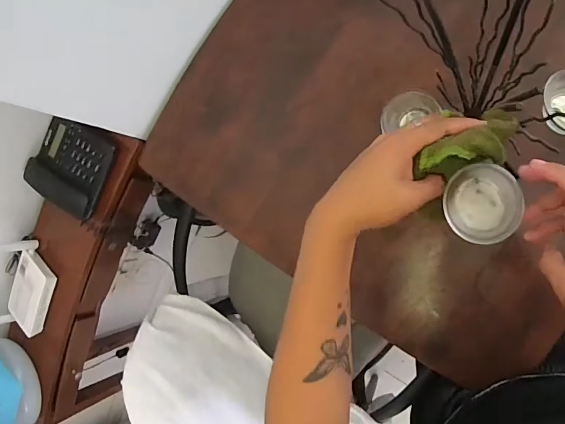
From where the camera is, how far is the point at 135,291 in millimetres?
1333

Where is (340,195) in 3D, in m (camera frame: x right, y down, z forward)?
(0.044, -0.013, 0.339)

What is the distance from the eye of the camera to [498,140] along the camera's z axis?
30.8 cm

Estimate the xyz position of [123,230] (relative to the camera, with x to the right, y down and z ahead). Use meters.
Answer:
(-0.325, 0.028, 0.861)

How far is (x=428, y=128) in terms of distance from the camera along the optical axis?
334mm

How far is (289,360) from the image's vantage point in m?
0.352

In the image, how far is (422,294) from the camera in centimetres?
59.8

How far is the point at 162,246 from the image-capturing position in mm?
1313

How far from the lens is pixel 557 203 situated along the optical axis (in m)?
0.300

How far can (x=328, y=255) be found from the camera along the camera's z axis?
341mm

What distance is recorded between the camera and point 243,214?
2.223 ft

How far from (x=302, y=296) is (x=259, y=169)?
0.348 meters

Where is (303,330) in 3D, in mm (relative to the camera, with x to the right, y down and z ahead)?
(15, 94, 349)

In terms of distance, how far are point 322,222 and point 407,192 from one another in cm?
6.9

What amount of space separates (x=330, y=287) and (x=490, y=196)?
0.148 meters
